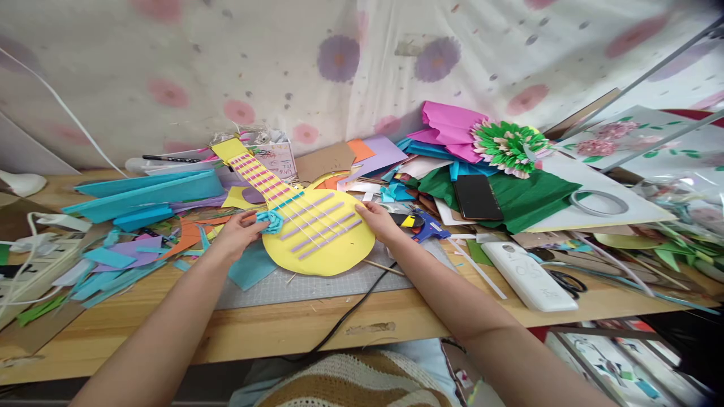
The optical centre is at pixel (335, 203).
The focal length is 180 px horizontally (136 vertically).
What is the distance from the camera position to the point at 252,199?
456 mm

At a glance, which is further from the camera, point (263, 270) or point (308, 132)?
point (308, 132)

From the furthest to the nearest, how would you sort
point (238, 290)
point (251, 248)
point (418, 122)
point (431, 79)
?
point (418, 122)
point (431, 79)
point (251, 248)
point (238, 290)

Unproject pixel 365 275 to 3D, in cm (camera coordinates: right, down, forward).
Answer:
(5.5, 17.8, 33.4)

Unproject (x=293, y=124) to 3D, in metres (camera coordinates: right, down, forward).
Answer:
(-0.117, -0.289, 0.493)

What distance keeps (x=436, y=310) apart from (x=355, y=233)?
7.65 inches

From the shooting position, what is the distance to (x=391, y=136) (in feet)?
1.81

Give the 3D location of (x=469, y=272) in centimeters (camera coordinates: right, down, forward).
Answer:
(26.0, 17.8, 34.9)

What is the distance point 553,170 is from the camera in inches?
17.69

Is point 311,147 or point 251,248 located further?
point 311,147

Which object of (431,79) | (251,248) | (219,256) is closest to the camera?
(219,256)

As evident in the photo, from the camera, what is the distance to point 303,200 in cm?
36.4

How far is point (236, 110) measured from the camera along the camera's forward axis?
444mm

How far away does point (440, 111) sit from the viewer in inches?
19.04

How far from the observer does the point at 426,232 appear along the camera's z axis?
0.38 meters

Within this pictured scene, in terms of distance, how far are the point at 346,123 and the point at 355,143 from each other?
0.07 m

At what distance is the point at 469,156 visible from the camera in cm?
44.4

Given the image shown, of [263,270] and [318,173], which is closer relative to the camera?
[263,270]

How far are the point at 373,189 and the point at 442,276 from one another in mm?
305

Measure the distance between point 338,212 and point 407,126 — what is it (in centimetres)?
42.0

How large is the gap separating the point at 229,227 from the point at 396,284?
1.040 feet

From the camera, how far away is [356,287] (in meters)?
0.32

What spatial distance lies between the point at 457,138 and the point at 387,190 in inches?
9.65
